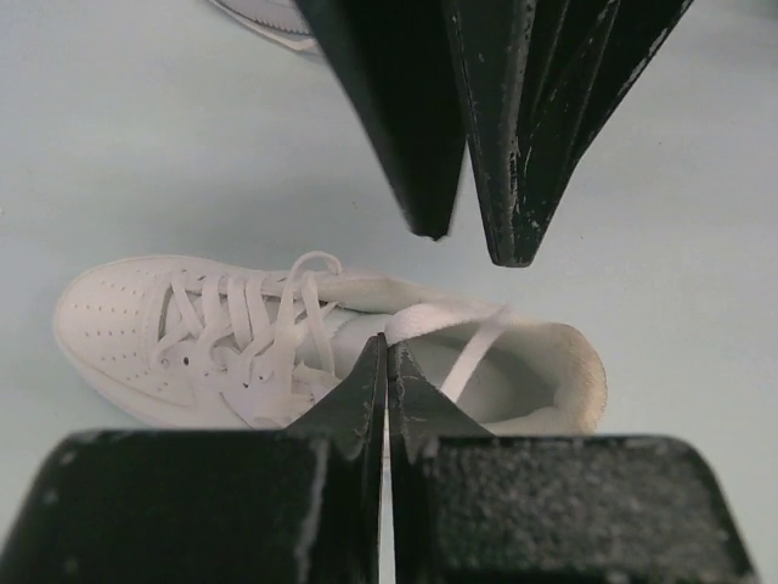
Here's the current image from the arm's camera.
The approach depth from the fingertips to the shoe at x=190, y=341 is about 0.042 m.
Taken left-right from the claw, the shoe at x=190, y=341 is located 0.092 m to the left.
